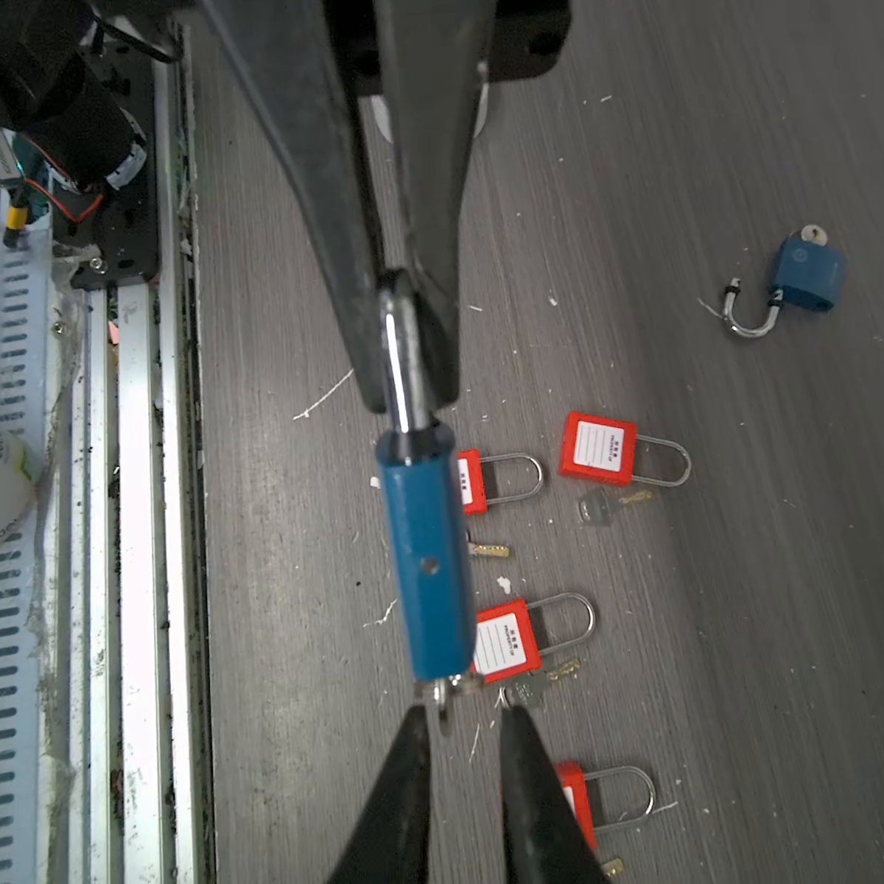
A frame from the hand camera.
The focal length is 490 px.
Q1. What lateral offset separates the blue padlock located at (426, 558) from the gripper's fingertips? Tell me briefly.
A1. About 6 mm to the left.

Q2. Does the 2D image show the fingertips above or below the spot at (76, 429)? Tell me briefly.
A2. The fingertips appear below the spot at (76, 429) in the 2D image.

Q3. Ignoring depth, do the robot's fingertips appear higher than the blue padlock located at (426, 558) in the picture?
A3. No.

